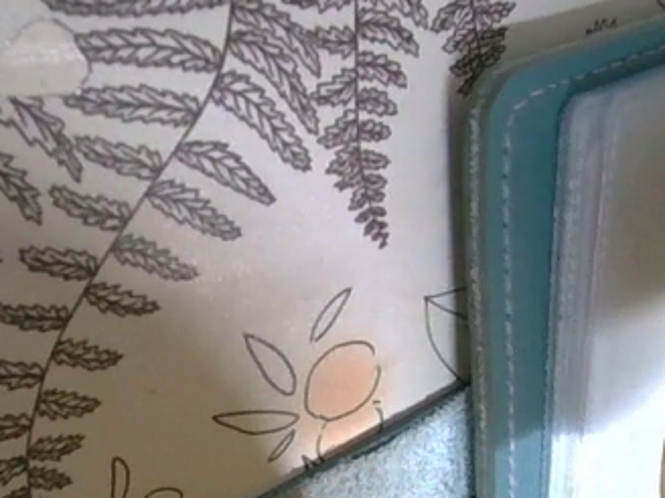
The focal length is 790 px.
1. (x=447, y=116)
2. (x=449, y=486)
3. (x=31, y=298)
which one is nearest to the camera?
(x=31, y=298)

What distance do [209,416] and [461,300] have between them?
0.035 meters

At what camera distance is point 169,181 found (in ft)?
0.227

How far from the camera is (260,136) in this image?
0.241 feet

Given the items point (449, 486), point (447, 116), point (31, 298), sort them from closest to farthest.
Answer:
point (31, 298) < point (447, 116) < point (449, 486)

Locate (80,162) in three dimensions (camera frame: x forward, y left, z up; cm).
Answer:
(6.4, 2.1, 0.7)

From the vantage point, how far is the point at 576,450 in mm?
113

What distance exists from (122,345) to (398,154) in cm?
3.5

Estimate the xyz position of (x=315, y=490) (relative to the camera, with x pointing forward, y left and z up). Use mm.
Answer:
(93, 2, -29)

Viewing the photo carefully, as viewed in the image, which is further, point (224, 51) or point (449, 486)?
point (449, 486)

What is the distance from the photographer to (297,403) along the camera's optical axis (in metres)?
0.087

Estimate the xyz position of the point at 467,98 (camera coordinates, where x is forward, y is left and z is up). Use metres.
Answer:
(0.087, -0.015, 0.016)

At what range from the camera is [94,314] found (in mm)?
69

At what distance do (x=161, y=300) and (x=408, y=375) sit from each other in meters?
0.036

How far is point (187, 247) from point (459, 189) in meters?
0.034

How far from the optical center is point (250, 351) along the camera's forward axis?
3.19 inches

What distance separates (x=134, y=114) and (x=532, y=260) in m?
0.051

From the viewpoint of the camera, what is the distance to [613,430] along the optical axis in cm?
11.6

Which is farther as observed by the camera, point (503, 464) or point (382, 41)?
point (503, 464)

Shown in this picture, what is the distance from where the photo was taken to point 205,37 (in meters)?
0.067

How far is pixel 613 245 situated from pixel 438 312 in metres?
0.024

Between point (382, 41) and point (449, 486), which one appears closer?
point (382, 41)

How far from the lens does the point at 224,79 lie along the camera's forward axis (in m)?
0.069
